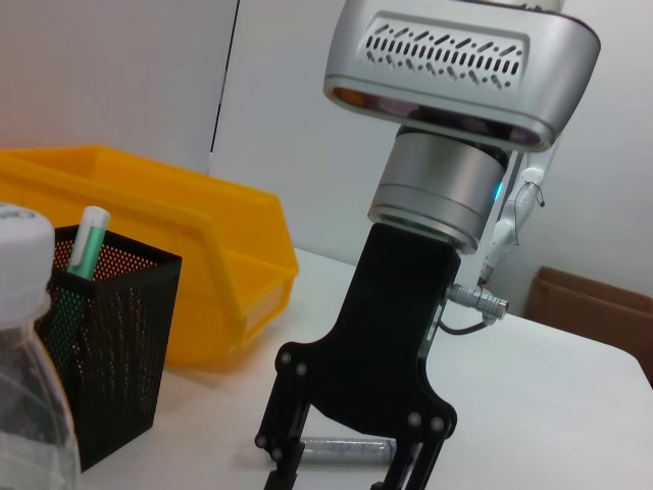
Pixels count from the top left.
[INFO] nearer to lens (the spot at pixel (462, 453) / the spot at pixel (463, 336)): the spot at pixel (462, 453)
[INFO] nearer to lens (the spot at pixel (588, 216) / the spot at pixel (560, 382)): the spot at pixel (560, 382)
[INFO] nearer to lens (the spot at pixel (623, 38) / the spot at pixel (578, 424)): the spot at pixel (578, 424)
